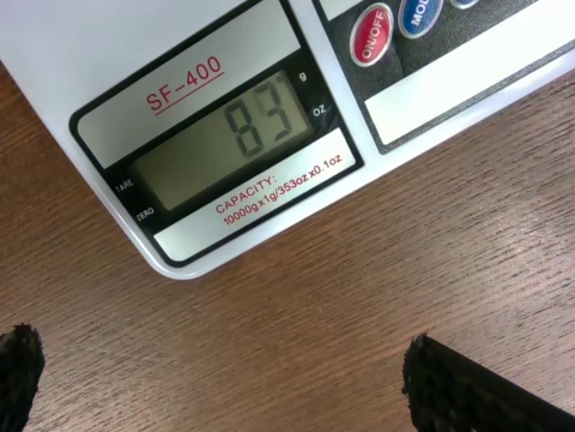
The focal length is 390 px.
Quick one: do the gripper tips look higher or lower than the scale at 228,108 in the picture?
Lower.
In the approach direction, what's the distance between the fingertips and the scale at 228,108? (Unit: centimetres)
About 4.1 centimeters.
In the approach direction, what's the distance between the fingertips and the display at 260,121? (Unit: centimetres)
About 4.1 centimeters.
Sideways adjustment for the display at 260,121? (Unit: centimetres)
Right: 0.9 centimeters.
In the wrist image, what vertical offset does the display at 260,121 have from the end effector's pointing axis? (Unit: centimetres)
Up: 4.8 centimeters.
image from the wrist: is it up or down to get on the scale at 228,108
Up.
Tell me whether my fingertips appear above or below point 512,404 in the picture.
Above.
